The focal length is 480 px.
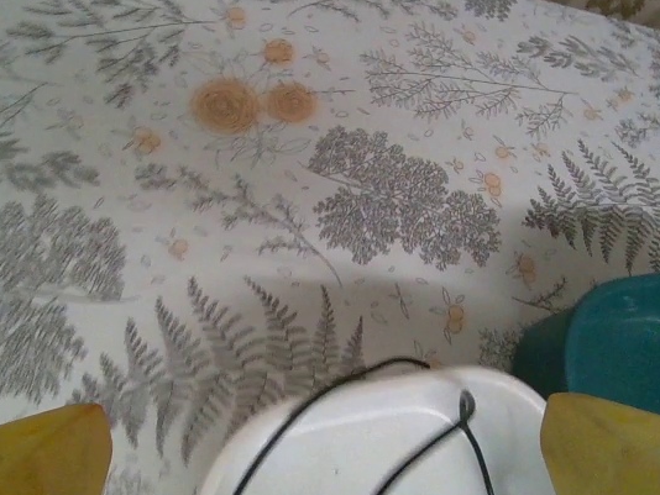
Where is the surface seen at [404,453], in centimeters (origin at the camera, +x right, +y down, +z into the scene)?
(3.9, 10.7, 25.0)

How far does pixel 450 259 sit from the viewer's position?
29.7cm

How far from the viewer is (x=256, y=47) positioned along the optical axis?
31.0cm

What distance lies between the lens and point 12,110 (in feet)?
0.855

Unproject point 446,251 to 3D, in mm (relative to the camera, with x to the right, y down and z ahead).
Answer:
(72, 2, 298)

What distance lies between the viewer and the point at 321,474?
0.781ft

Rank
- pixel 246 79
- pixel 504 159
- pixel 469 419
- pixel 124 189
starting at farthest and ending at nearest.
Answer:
pixel 504 159 > pixel 246 79 > pixel 124 189 > pixel 469 419

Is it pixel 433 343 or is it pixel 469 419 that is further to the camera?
pixel 433 343

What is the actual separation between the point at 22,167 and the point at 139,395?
0.138m

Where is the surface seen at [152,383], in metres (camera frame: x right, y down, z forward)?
(-0.088, 0.068, 0.236)

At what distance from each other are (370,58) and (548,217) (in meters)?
0.161

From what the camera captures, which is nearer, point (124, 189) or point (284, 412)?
point (284, 412)

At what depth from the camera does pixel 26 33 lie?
27.6cm

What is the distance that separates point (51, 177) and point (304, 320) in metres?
0.158

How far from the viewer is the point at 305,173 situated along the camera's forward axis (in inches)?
11.47

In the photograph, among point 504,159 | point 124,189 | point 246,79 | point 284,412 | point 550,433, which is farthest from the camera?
point 504,159

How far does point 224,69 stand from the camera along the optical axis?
30.0cm

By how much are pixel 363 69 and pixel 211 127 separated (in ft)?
0.368

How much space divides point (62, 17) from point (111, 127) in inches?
3.20

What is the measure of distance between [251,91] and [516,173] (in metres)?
0.184

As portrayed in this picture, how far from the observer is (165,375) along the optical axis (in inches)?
9.40

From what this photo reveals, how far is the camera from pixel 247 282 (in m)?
0.263

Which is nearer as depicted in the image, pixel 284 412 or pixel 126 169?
pixel 284 412
